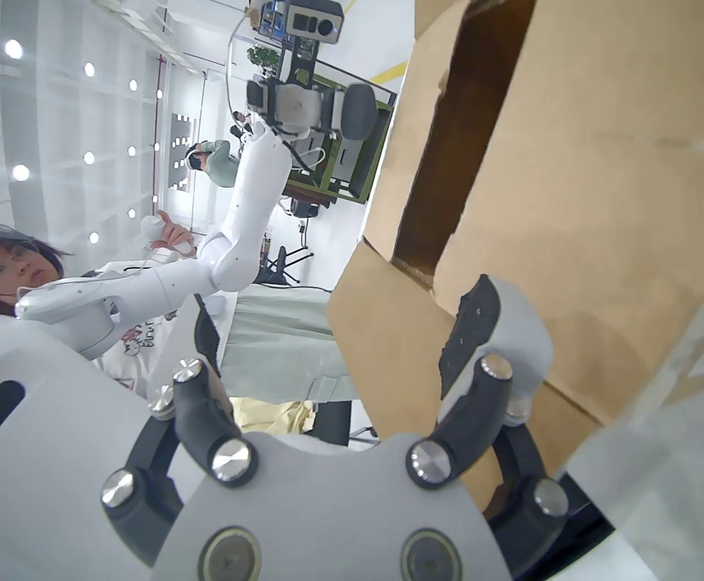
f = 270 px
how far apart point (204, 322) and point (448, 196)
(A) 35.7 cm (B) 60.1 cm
A
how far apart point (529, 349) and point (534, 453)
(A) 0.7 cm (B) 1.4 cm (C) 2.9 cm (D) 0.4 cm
C
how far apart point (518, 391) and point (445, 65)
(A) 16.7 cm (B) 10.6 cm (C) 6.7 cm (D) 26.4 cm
D
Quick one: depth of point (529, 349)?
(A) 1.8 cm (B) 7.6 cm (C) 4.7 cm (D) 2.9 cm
B
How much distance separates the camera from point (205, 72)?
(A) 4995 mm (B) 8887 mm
A
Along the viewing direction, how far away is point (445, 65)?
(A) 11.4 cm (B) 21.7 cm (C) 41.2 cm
B
